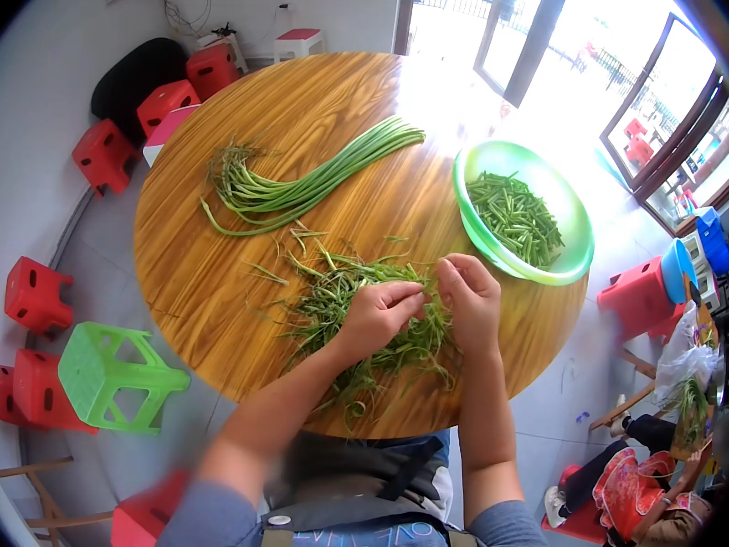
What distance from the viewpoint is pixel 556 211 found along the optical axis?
473 mm

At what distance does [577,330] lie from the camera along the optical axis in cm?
121.1

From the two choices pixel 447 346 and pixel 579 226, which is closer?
pixel 447 346

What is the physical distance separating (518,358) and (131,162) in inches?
84.87

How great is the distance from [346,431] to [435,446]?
0.262m

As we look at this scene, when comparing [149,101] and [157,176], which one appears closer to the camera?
[157,176]

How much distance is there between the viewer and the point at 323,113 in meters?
0.570

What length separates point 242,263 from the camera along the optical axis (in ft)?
1.347

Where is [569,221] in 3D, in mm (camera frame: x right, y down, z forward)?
(414, -106, 445)

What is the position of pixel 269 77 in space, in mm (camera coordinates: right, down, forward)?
(-270, -579, 637)

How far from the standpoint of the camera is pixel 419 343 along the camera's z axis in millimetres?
378

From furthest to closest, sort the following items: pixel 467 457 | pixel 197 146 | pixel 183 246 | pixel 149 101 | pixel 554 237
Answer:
pixel 149 101 > pixel 197 146 > pixel 554 237 > pixel 183 246 > pixel 467 457

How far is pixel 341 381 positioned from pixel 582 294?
0.497 m

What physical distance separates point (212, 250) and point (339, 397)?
1.007ft

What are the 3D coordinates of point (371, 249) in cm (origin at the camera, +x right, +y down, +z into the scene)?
(1.0, -3.7, 43.8)

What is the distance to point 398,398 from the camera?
35.3 cm

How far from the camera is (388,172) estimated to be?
0.506 meters

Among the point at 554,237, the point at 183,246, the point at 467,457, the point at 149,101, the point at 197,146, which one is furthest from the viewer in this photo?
the point at 149,101

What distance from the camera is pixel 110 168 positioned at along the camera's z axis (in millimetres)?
1024

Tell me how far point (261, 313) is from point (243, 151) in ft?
1.113

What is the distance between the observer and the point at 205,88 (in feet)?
4.177

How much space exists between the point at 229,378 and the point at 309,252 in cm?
22.5

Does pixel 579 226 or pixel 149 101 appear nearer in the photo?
pixel 579 226
